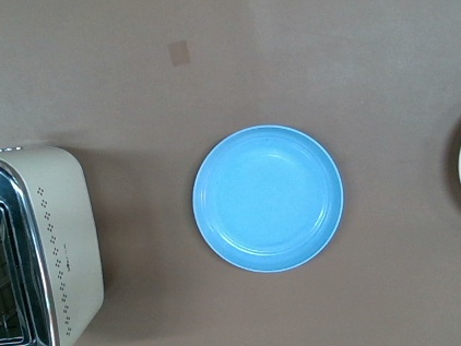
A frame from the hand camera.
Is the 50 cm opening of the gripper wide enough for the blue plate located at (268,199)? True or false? True.
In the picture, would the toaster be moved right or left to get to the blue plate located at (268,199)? Right.
